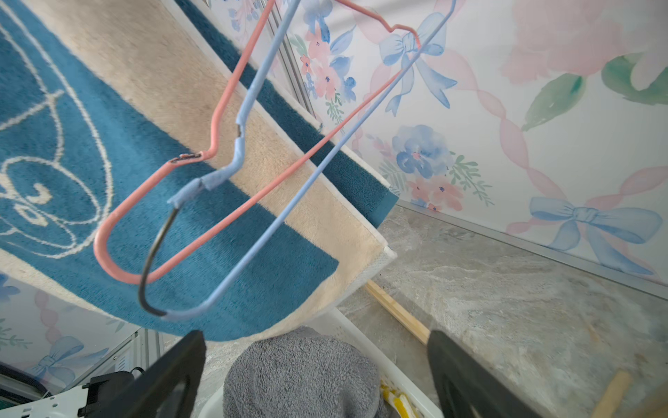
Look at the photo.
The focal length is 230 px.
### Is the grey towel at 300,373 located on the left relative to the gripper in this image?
Yes.

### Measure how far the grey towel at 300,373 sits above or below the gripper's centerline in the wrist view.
20 cm down.

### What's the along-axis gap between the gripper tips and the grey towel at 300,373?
~10 cm.

